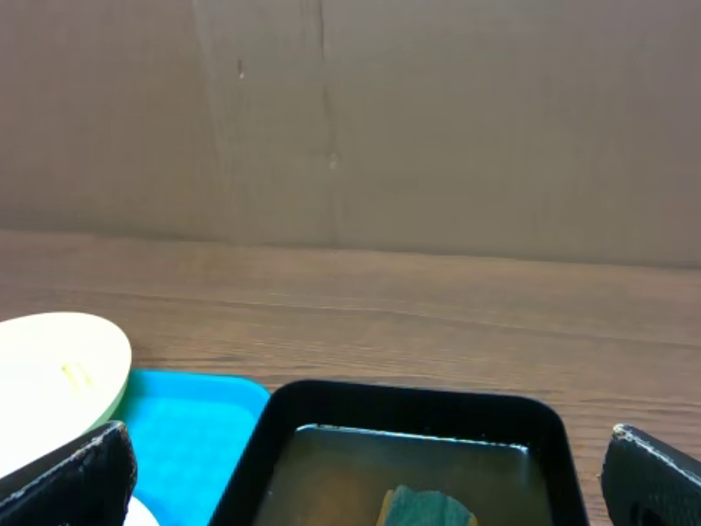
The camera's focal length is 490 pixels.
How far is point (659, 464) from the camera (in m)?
0.08
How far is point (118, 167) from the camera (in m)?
0.66
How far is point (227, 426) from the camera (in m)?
0.35
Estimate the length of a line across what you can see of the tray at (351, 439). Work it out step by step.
Real span ~ 19.1 cm
Edge pixels: (239, 462), (571, 462)
Span in the image = 571 - 239 = 332 px
